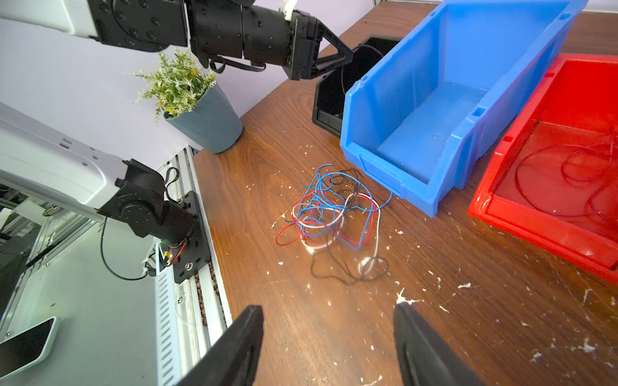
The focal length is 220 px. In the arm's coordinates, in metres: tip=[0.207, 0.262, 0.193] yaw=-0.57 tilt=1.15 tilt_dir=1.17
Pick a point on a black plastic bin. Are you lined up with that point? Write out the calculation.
Black plastic bin: at (333, 85)
Spot straight below the gripper: (377, 350)
Gap right in the picture ≈ -0.013 m
Gap up in the picture ≈ 0.385 m
Picture right, in the arm's axes = (cos(yaw), sin(yaw)) = (cos(-0.57), sin(-0.57)) = (0.842, -0.540)
Picture up, in the arm's axes = (-sin(yaw), cos(yaw)) = (0.540, 0.842)
Move = gap right × picture right + gap up × picture up = -0.013 × (0.842, -0.540) + 0.385 × (0.540, 0.842) = (0.197, 0.331) m
New position = tip + move = (0.207, 0.262) + (0.197, 0.331) = (0.404, 0.593) m
Distance to move = √(0.197² + 0.331²) = 0.385 m
Lined up (within 0.02 m)? 0.385 ≥ 0.02, so no
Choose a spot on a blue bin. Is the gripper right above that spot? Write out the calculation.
Blue bin: at (430, 107)
Spot straight below the gripper: (377, 350)
Gap right in the picture ≈ 0.139 m
Gap up in the picture ≈ 0.322 m
Picture right, in the arm's axes = (cos(yaw), sin(yaw)) = (cos(-0.57), sin(-0.57)) = (0.842, -0.540)
Picture up, in the arm's axes = (-sin(yaw), cos(yaw)) = (0.540, 0.842)
Move = gap right × picture right + gap up × picture up = 0.139 × (0.842, -0.540) + 0.322 × (0.540, 0.842) = (0.291, 0.196) m
New position = tip + move = (0.207, 0.262) + (0.291, 0.196) = (0.498, 0.458) m
Distance to move = √(0.291² + 0.196²) = 0.351 m
Lined up (within 0.02 m)? 0.351 ≥ 0.02, so no
